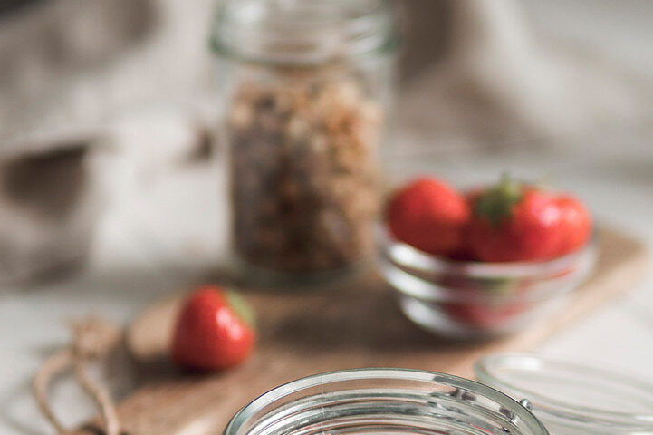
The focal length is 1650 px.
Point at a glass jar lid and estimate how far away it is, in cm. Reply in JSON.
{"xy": [304, 18], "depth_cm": 78.1}
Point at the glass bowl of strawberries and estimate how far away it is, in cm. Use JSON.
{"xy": [484, 256], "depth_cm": 67.8}
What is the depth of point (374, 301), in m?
0.725
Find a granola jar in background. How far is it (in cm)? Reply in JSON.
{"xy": [303, 120], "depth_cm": 71.1}
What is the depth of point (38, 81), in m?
0.893
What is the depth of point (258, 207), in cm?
73.0
